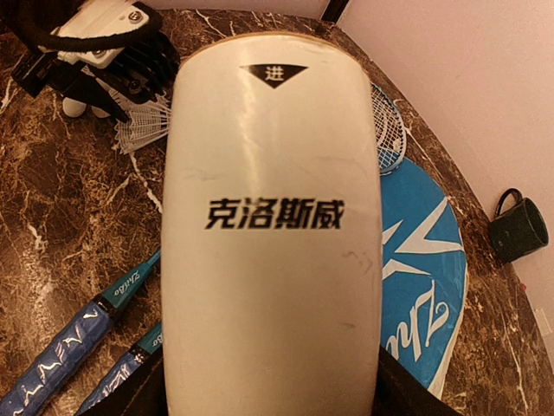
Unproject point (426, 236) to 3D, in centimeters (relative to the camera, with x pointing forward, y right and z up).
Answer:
(32.5, 19.1, -3.3)

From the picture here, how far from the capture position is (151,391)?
6.7 cm

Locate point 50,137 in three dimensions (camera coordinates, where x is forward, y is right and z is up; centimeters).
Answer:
(24.2, -22.4, 7.3)

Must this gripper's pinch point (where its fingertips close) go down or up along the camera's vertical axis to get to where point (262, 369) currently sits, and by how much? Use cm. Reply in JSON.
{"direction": "up", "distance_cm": 2.1}

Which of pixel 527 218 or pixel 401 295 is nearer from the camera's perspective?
pixel 401 295

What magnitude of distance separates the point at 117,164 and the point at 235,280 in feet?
0.828

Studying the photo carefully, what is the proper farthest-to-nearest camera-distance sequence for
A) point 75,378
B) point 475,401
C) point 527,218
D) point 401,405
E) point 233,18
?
point 233,18, point 527,218, point 475,401, point 75,378, point 401,405

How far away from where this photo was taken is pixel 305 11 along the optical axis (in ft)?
2.015

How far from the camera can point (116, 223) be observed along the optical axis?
23.0 cm

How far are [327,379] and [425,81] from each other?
61.7 cm

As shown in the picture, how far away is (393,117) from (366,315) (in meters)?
0.430

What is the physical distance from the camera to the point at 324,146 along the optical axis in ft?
0.181

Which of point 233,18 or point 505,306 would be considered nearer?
point 505,306

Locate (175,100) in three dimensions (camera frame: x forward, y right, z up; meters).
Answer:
(0.065, -0.022, 0.025)

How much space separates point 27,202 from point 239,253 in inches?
10.27

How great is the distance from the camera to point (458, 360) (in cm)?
27.3

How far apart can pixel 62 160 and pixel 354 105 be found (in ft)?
0.924

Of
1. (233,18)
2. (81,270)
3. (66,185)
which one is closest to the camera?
(81,270)

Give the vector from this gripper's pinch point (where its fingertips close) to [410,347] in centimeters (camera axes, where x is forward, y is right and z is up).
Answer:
(14.6, 13.5, -8.0)

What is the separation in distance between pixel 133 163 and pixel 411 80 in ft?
1.812

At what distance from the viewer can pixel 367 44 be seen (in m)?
0.591

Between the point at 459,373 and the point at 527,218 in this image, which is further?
the point at 527,218

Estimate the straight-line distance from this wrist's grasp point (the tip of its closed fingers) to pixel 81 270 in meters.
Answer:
0.184

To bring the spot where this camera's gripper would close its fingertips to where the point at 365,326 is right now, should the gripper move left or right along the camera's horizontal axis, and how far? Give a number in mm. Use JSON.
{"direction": "right", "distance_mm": 21}

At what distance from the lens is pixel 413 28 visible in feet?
1.596

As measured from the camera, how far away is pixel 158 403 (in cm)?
6.6

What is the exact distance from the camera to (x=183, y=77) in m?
0.063
